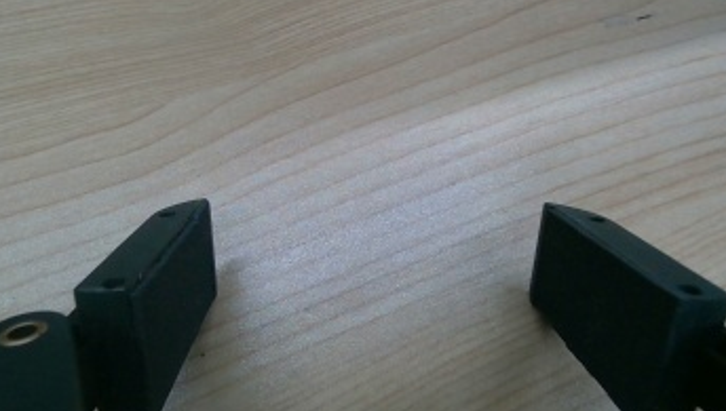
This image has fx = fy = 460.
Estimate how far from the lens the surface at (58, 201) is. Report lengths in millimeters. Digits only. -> 110
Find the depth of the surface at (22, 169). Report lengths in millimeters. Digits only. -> 113
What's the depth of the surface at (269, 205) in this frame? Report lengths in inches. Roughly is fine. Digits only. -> 4
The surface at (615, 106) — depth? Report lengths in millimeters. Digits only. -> 137
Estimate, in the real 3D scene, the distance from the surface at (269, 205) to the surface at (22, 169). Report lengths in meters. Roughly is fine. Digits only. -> 0.07
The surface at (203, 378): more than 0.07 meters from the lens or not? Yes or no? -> Yes
